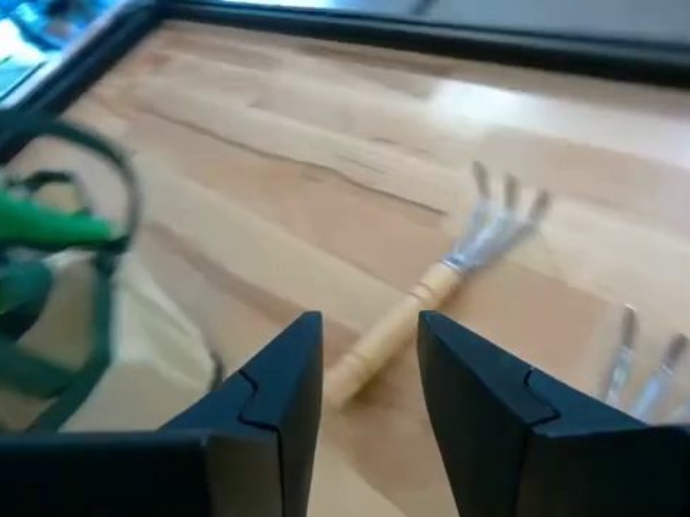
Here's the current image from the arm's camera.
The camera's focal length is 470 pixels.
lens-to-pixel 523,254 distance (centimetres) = 24.1
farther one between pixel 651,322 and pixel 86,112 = pixel 86,112
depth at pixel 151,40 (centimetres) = 58.7
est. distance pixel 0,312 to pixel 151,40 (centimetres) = 53.0
